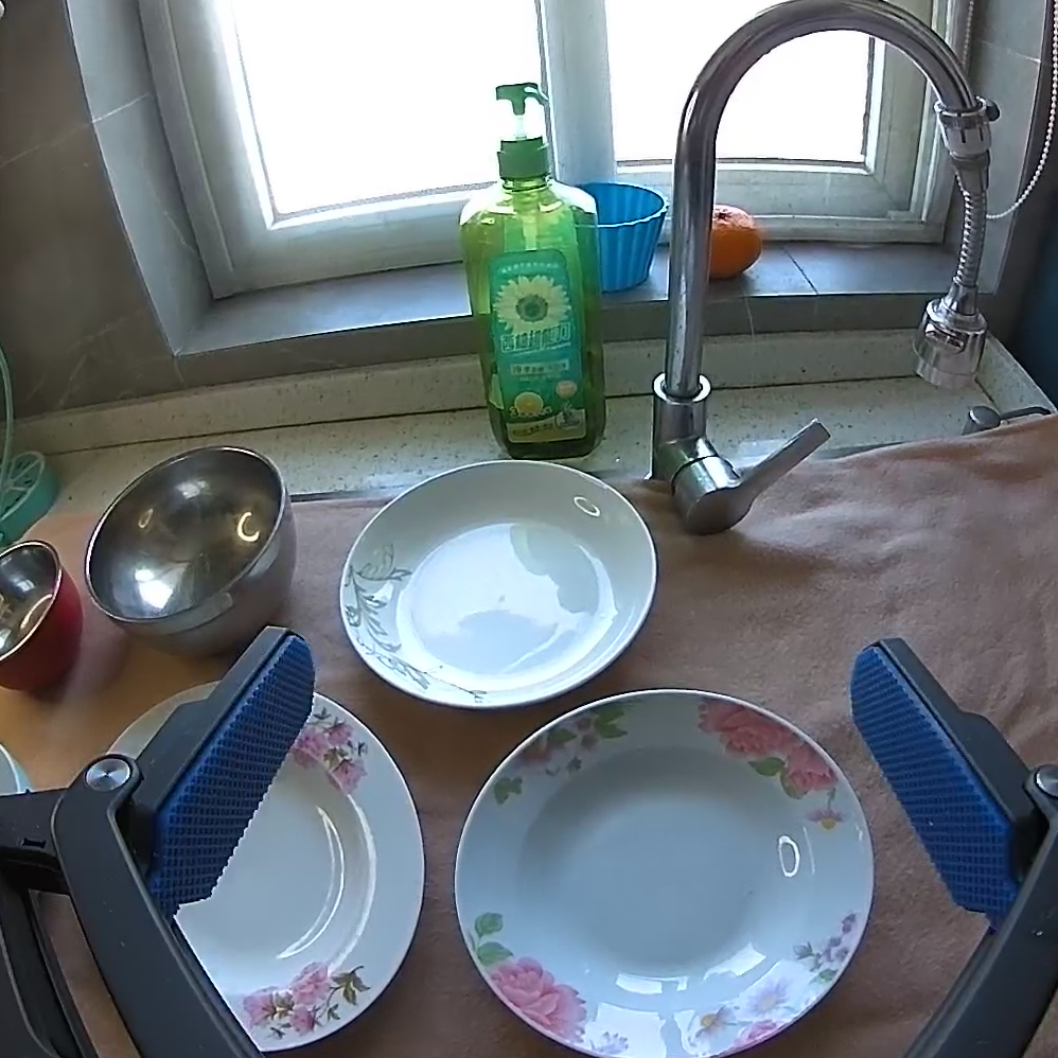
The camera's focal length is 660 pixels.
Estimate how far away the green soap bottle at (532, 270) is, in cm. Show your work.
Real size ≈ 8.6 cm
Endpoints: (467, 275), (598, 267)
Apparent size = √((598 - 467)² + (275 - 267)²) = 131 px
Distance = focal length · real size / apparent size = 660 · 8.6 / 131 = 43.3 cm
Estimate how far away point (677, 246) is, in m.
0.341
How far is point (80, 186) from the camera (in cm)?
40.2
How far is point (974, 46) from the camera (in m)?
0.461
